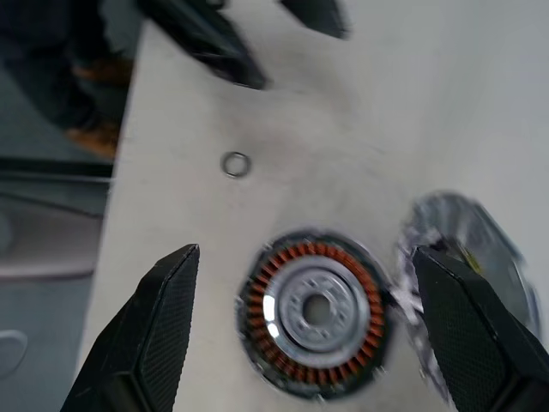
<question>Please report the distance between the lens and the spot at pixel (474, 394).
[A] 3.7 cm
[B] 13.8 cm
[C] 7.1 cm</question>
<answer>C</answer>
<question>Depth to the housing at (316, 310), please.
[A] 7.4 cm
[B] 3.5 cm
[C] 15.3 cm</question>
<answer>C</answer>
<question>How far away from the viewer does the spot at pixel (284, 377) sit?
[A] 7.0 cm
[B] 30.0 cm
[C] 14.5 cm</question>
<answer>C</answer>
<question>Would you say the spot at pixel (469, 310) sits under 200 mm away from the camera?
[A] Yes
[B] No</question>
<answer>A</answer>
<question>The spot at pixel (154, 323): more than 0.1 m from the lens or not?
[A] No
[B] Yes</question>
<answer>A</answer>
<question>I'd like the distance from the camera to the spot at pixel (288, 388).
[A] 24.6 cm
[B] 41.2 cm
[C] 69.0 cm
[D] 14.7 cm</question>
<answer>D</answer>
